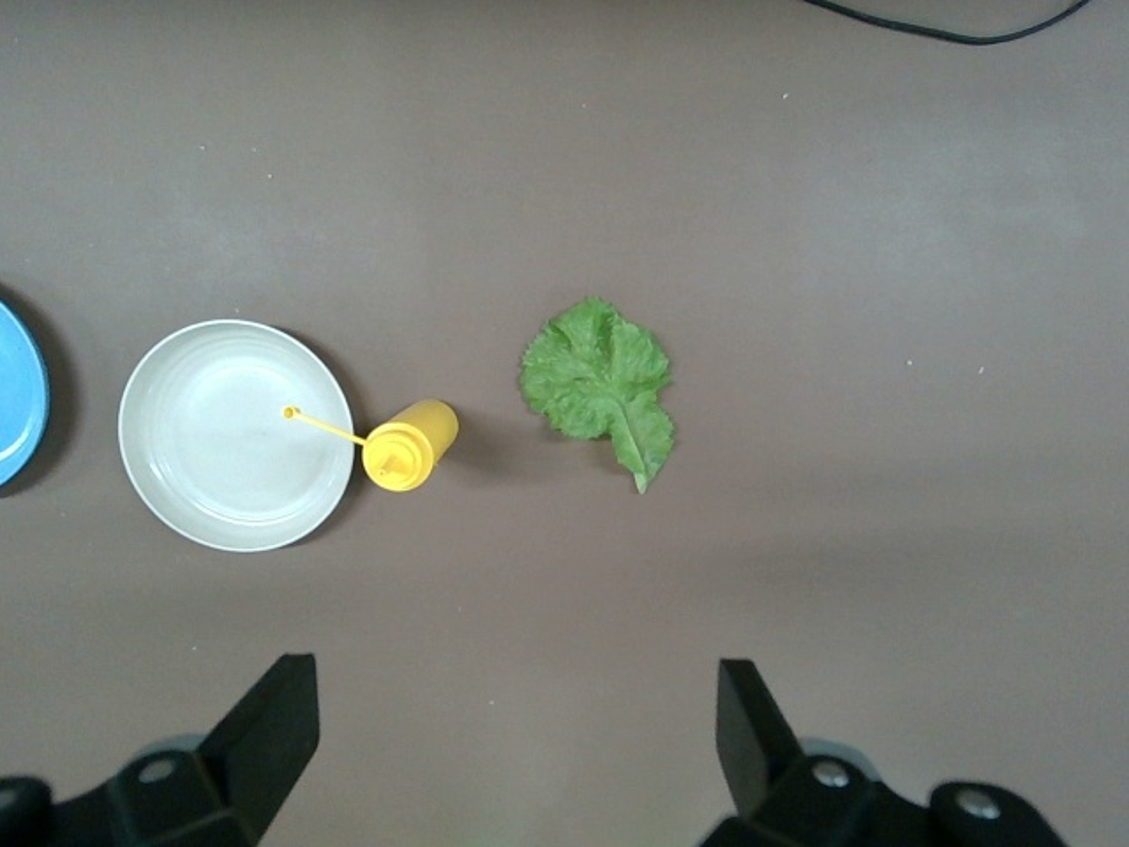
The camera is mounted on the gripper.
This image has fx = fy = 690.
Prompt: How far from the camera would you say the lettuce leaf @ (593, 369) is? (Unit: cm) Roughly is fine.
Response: 57 cm

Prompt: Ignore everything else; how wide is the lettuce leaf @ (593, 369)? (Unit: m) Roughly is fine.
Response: 0.14 m

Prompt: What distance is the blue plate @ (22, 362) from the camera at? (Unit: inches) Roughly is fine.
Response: 22 in

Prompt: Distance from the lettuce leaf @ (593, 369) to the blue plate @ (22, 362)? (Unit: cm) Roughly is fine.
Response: 48 cm

